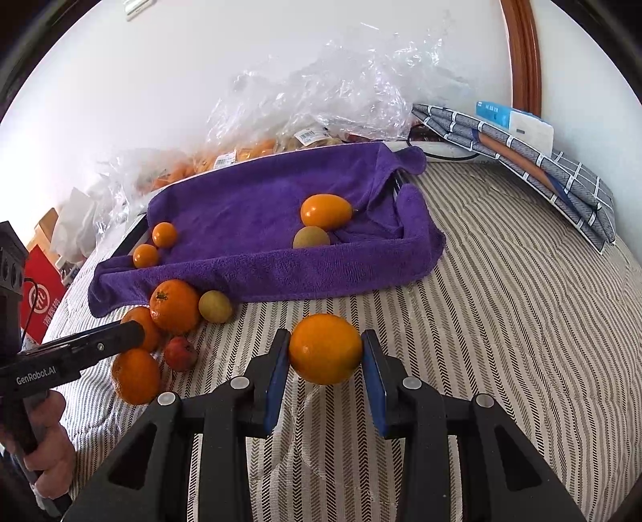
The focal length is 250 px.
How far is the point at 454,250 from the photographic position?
18.0cm

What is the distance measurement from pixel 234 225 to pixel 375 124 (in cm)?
23.0

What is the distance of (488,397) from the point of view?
6.2cm

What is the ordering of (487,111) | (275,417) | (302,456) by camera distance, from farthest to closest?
1. (487,111)
2. (302,456)
3. (275,417)

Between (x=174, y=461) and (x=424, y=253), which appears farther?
(x=424, y=253)

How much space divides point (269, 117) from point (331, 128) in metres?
0.146

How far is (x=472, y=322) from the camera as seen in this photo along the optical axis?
134mm

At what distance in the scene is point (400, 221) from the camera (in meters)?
0.191

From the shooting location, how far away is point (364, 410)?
113 millimetres

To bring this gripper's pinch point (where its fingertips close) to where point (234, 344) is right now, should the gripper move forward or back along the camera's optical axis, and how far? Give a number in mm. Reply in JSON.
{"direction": "forward", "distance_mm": 25}

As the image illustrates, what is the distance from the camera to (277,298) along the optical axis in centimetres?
17.1

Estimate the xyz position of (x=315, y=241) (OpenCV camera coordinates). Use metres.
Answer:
(-0.007, -0.023, 0.177)

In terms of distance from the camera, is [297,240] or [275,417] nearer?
[275,417]

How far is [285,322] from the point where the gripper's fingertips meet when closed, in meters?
0.042

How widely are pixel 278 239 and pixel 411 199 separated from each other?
0.118m

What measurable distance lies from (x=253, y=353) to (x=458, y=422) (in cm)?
12.4

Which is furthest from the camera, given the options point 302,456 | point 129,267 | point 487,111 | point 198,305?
point 487,111

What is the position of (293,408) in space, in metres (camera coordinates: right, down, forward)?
(-0.017, 0.073, 0.119)

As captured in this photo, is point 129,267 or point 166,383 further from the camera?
point 129,267

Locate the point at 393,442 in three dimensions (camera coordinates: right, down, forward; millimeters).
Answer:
(33, 82, 97)

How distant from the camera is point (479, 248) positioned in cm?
17.6

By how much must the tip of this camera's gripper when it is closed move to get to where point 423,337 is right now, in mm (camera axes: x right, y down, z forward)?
(57, 2, 5)

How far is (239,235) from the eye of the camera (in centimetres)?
23.5

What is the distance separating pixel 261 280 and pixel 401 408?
0.401ft

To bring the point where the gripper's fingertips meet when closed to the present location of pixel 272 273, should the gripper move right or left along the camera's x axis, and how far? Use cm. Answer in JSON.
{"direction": "left", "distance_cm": 3.6}

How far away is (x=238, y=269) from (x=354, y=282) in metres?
0.077

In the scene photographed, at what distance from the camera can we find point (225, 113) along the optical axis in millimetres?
376
